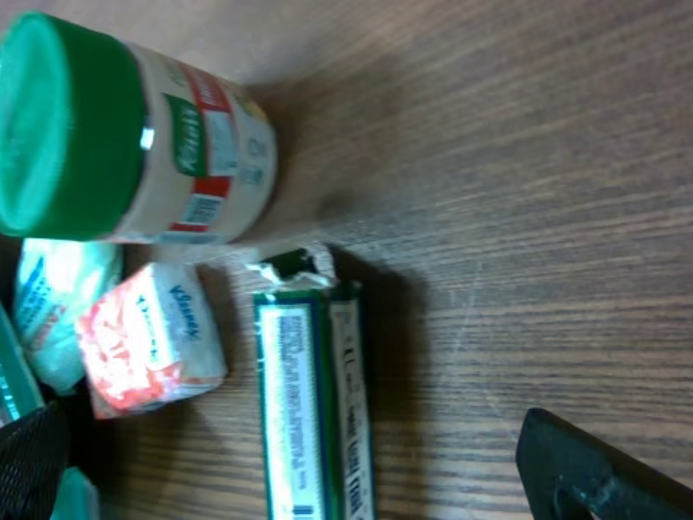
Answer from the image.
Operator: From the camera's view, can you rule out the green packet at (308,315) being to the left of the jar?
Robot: Yes
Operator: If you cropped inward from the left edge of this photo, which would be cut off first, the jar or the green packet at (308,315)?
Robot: The jar
